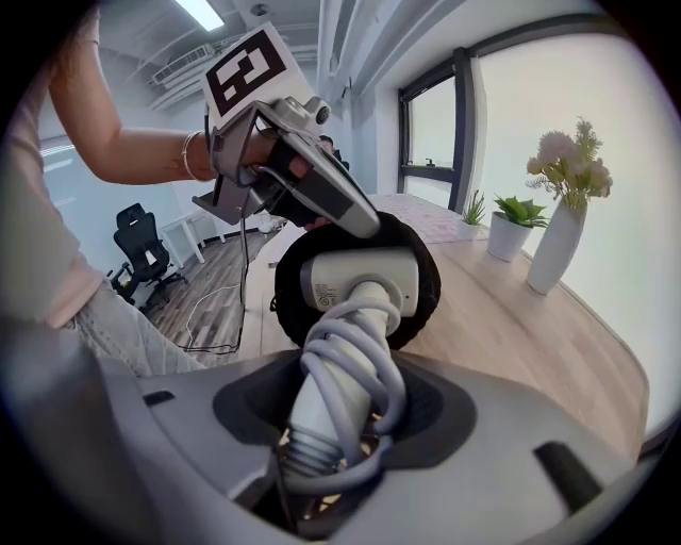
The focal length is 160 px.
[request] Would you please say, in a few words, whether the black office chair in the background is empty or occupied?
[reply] It is empty.
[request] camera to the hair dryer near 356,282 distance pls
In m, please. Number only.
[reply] 0.125
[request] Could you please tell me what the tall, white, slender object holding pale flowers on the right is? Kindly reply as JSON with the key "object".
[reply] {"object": "vase"}
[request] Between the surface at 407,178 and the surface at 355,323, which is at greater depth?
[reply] surface at 407,178
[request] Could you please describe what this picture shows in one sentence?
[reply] In a bright room, a person wearing a handheld gripper device with a black-and-white marker works at a wooden table with potted plants and flowers, while a pale appliance with a grey cord wrapped around its handle sits in front of a round black fabric item.
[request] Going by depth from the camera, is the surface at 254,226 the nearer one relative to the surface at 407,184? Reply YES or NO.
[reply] NO
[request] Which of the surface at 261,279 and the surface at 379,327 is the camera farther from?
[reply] surface at 261,279
